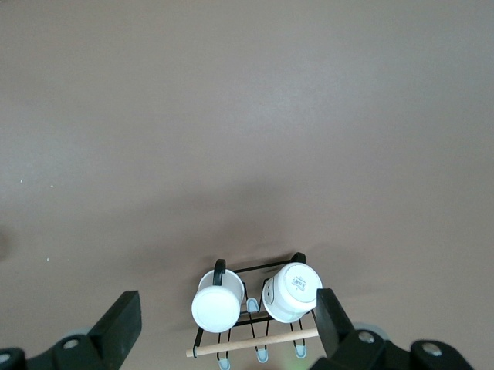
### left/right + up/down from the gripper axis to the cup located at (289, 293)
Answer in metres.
0.084m right, 0.167m down

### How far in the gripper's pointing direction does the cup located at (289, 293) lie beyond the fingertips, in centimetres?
about 33.6cm

